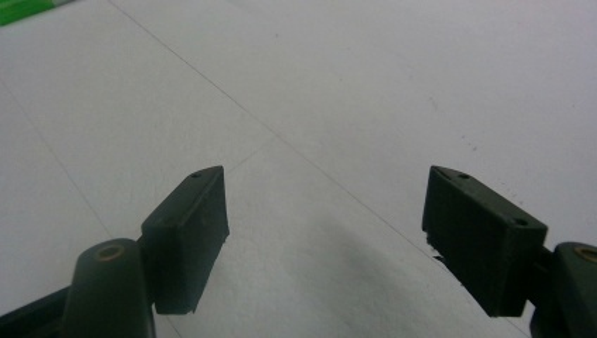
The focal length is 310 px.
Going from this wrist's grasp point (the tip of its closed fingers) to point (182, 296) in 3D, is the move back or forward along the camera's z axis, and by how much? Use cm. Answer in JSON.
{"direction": "back", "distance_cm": 4.5}

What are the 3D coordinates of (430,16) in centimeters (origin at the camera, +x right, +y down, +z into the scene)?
(10.5, -12.1, 24.1)

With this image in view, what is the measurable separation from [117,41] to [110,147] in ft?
0.316

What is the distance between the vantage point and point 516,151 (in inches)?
6.67

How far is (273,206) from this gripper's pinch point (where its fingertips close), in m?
0.042

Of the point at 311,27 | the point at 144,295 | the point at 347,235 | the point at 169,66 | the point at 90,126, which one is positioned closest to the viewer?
the point at 144,295

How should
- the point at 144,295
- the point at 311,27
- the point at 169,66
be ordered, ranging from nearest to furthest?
the point at 144,295
the point at 169,66
the point at 311,27

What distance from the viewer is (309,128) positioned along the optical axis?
17.4cm

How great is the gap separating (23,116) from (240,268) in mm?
158

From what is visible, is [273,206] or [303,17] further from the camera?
[303,17]

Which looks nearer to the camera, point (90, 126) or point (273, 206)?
point (273, 206)

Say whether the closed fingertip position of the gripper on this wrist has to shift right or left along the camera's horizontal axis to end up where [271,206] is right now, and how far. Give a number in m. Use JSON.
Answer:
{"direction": "left", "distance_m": 0.022}

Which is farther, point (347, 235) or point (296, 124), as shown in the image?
point (296, 124)

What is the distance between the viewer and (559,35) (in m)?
0.230

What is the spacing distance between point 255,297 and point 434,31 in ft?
0.732

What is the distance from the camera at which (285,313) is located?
0.122 m

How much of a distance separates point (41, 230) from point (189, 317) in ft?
0.267

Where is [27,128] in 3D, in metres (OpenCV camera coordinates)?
(-0.151, -0.022, 0.169)

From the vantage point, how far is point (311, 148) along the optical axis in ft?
0.547

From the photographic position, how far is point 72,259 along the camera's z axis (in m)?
0.131

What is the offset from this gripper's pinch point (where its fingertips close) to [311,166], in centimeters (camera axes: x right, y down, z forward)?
(-0.2, -0.7, 4.8)

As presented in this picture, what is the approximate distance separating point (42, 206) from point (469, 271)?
17.8 cm

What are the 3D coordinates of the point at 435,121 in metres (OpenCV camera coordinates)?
(0.081, -0.028, 0.180)

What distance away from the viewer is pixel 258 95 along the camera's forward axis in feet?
0.617

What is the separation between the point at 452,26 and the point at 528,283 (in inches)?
8.90

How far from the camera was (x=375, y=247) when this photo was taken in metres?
0.137

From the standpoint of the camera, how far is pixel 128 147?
16.5cm
